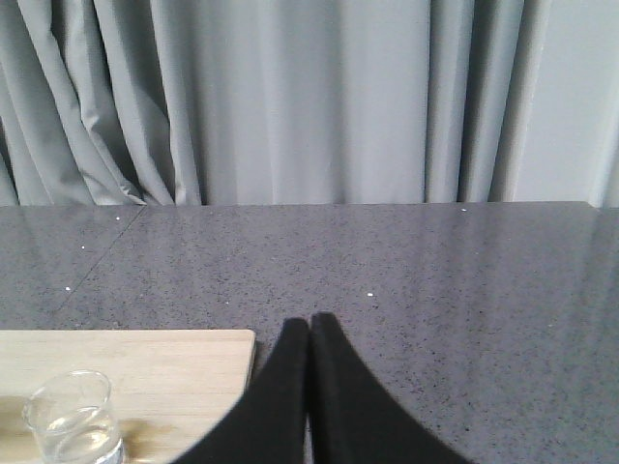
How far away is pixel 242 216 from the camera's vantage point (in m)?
0.70

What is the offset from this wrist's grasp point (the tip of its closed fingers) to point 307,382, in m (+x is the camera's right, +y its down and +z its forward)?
(-0.002, -0.002, -0.030)

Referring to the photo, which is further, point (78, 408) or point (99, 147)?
point (99, 147)

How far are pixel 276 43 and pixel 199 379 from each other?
17.36 inches

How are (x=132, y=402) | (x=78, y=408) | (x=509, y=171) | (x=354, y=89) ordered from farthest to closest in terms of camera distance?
1. (x=509, y=171)
2. (x=354, y=89)
3. (x=132, y=402)
4. (x=78, y=408)

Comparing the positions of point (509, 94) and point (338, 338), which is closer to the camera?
point (338, 338)

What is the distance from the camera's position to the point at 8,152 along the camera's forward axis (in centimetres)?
72.4

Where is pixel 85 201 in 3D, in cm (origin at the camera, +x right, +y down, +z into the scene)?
(-35.8, -3.2, 75.0)

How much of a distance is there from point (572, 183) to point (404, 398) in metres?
0.49

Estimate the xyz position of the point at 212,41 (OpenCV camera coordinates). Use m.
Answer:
(-0.141, -0.253, 0.667)

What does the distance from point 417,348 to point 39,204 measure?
2.057ft

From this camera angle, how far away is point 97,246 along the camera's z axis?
62.5 centimetres

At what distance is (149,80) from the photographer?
0.66 meters

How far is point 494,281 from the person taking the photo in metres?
0.53

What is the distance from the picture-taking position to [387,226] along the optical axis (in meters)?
0.66

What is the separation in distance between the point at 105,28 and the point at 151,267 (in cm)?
31.3

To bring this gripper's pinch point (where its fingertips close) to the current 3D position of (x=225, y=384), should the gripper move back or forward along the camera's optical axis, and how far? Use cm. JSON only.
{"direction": "forward", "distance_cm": 26.0}

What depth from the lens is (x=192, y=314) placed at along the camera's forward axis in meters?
0.49

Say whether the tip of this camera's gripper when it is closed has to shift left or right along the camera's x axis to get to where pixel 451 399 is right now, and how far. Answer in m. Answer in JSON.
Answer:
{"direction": "right", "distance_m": 0.110}

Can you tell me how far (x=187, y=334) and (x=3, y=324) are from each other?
20.3 centimetres

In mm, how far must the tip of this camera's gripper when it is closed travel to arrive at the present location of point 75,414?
268

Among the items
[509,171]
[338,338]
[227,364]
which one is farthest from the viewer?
[509,171]

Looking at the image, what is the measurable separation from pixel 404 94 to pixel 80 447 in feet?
1.80

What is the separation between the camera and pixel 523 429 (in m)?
0.35

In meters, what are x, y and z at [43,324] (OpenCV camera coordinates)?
(-0.271, 0.103, 0.480)

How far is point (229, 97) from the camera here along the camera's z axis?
2.290ft
